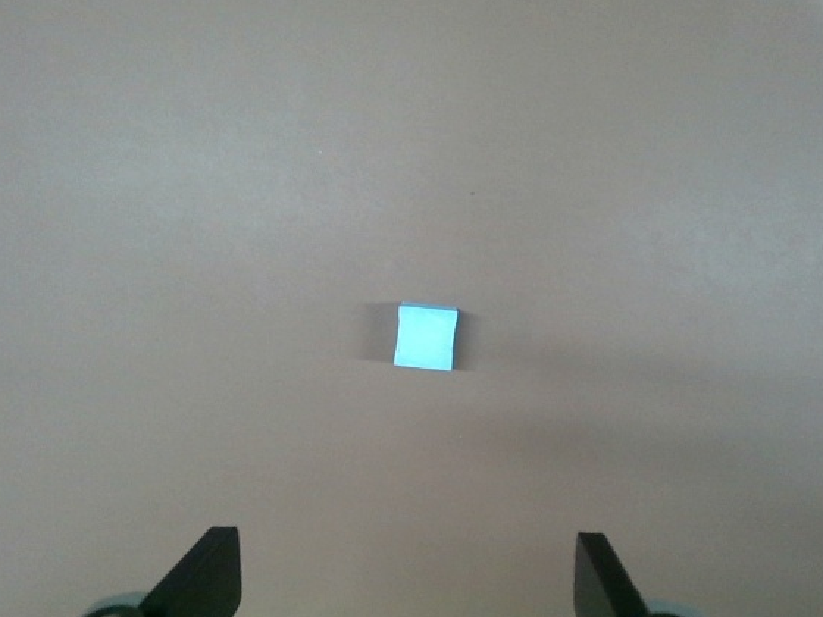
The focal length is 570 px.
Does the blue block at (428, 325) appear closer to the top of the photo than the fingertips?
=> Yes.
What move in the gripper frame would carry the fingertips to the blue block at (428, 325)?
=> 0.6 cm left, 5.1 cm up, 42.0 cm forward.
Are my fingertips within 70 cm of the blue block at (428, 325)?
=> Yes.
